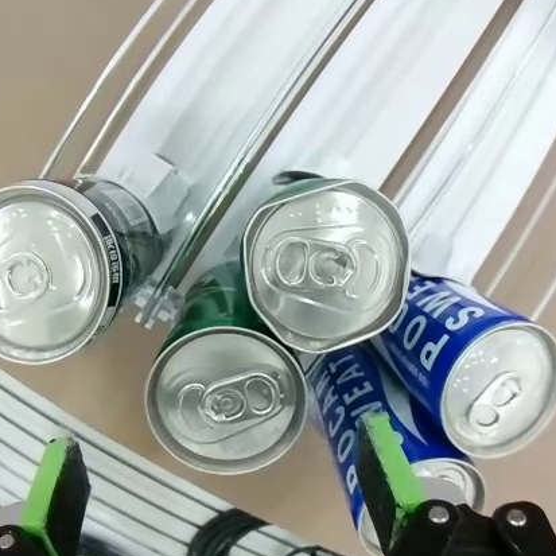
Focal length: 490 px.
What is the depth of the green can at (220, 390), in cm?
15.9
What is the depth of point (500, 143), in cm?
26.3
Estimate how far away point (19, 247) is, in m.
0.130
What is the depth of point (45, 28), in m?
0.240
